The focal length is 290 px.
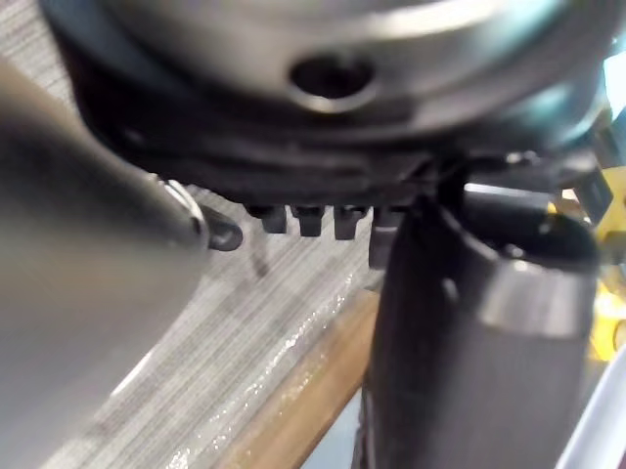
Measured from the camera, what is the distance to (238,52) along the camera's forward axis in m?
0.040

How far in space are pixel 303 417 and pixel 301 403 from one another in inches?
1.05

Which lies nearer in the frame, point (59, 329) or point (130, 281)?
point (59, 329)

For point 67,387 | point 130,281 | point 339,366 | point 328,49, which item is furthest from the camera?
point 339,366

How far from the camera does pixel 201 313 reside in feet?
1.936

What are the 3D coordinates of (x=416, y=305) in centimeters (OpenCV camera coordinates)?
(1.7, 1.0, 5.6)

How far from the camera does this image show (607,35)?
0.038 meters

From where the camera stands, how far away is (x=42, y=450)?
0.096m

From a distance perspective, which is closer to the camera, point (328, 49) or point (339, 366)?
point (328, 49)

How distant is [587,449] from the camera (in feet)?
0.701

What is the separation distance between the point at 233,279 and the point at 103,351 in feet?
1.661

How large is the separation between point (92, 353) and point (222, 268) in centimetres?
50.6

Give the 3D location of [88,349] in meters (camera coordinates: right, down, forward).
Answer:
(-0.084, 0.035, 0.103)

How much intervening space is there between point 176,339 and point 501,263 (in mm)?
647

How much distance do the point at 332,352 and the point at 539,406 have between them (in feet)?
1.798

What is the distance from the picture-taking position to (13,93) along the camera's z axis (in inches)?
3.21

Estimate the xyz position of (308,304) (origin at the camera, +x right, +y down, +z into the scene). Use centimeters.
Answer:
(-4.0, 12.3, 67.4)

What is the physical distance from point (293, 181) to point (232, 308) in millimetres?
599

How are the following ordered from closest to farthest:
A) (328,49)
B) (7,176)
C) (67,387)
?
1. (328,49)
2. (7,176)
3. (67,387)

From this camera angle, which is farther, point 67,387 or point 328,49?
point 67,387

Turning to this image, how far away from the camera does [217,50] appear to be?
0.132 feet

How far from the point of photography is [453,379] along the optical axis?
51 mm

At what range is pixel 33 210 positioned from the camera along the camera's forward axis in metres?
0.077
